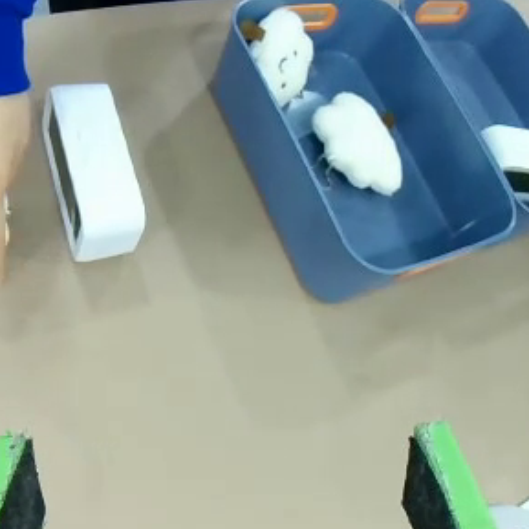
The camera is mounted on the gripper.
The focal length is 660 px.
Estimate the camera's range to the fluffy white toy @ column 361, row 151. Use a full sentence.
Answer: The picture puts the fluffy white toy @ column 361, row 151 at a depth of 23.2 inches.
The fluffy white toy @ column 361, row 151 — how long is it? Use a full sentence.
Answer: The estimated length of the fluffy white toy @ column 361, row 151 is 3.9 inches.
